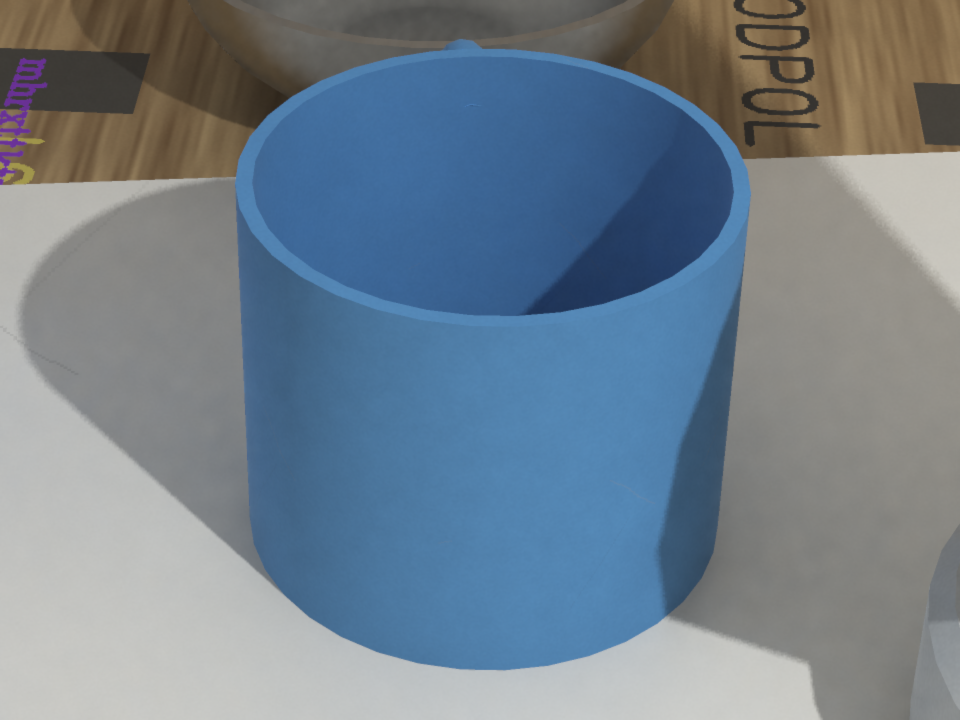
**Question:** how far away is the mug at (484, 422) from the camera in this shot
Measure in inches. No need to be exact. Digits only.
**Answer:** 17

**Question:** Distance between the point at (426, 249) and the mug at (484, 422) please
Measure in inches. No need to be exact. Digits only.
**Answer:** 4

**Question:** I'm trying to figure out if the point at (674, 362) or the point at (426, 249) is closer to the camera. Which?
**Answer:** point at (674, 362)

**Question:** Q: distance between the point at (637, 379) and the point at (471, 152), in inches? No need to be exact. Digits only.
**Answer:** 3

